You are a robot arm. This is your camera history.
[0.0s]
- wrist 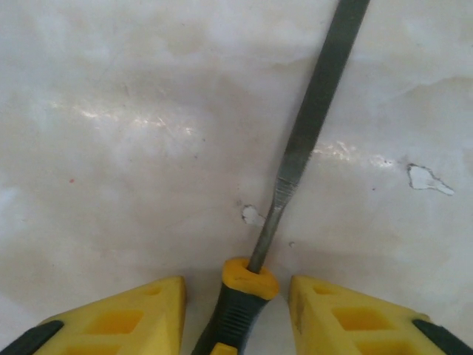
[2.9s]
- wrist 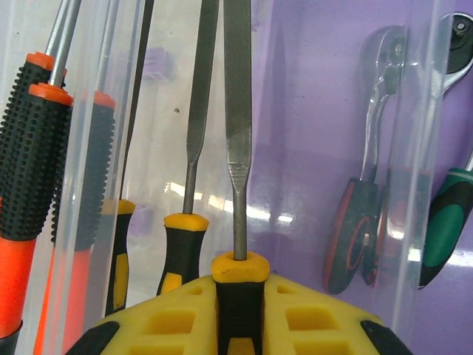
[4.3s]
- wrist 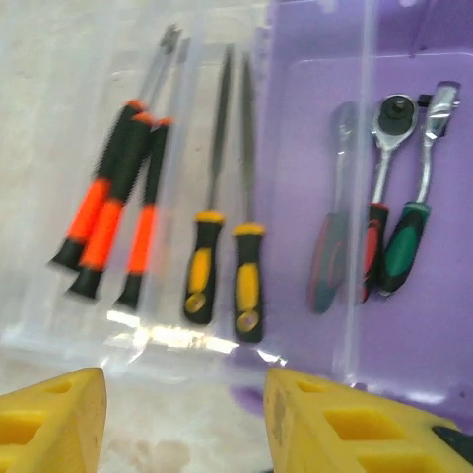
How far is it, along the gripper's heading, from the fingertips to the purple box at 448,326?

12.2 centimeters

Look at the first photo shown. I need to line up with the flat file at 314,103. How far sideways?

2.1 centimeters to the right

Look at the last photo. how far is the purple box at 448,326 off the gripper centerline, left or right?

16.5 centimeters to the right

